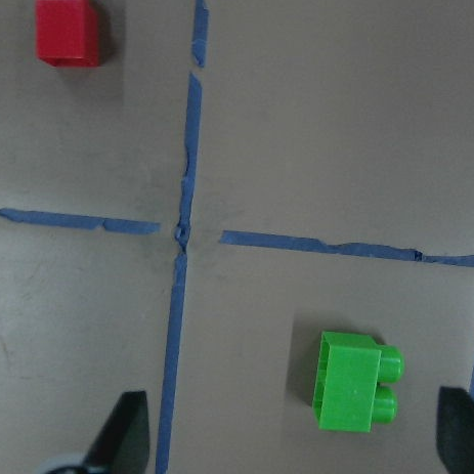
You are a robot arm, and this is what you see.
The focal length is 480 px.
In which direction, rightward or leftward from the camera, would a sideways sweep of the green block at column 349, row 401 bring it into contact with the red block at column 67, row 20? leftward
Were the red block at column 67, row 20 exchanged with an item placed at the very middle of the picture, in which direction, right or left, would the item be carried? left
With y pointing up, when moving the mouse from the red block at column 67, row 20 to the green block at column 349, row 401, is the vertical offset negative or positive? negative
